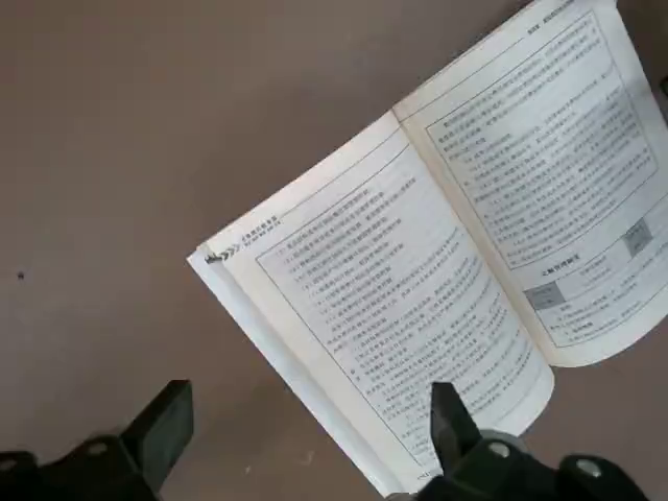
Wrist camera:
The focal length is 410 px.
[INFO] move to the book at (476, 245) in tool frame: 0.10 metres to the right, 0.04 metres up, 0.14 metres forward
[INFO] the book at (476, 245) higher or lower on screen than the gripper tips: higher
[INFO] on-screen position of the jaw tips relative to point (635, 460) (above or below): above
